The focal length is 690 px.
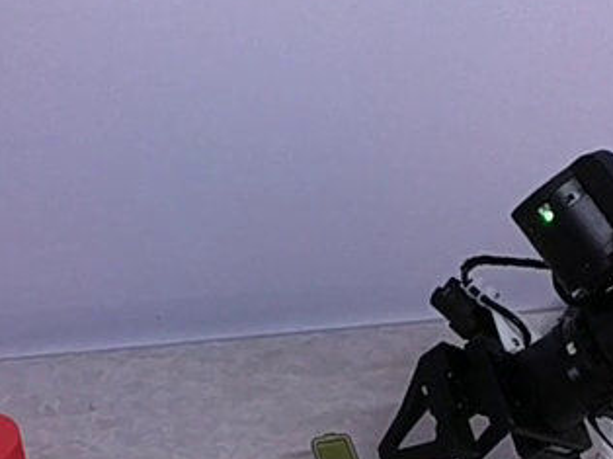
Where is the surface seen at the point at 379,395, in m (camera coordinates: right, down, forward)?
(0.063, 0.142, 0.576)

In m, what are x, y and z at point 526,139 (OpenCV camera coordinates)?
(0.241, -0.103, 0.734)

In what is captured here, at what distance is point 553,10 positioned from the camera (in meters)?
0.694

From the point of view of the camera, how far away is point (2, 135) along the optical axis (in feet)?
1.844

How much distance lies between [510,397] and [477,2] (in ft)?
1.436

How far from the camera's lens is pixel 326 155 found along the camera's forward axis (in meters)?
0.667

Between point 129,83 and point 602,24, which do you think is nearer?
point 129,83

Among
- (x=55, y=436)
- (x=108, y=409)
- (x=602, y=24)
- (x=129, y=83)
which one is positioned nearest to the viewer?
(x=55, y=436)

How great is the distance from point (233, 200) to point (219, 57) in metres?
0.135

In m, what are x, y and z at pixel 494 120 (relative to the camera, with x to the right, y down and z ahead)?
(0.199, -0.120, 0.714)

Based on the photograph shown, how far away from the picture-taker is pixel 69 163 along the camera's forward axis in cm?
59.0

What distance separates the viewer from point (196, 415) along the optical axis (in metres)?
0.530

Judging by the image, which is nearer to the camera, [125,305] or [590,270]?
[590,270]

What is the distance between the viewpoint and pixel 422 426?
449 millimetres

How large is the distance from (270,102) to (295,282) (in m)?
0.185

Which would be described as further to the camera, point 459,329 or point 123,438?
point 123,438

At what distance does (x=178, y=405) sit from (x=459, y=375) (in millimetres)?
252

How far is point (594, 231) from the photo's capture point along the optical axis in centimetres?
35.0

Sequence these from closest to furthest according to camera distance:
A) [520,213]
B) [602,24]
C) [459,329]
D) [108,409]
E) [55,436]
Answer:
[520,213] < [459,329] < [55,436] < [108,409] < [602,24]

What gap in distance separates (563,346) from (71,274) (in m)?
0.446

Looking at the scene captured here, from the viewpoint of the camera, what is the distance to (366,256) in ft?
2.355

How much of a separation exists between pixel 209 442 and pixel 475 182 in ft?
1.330

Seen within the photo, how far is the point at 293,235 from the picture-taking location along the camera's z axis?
0.683m
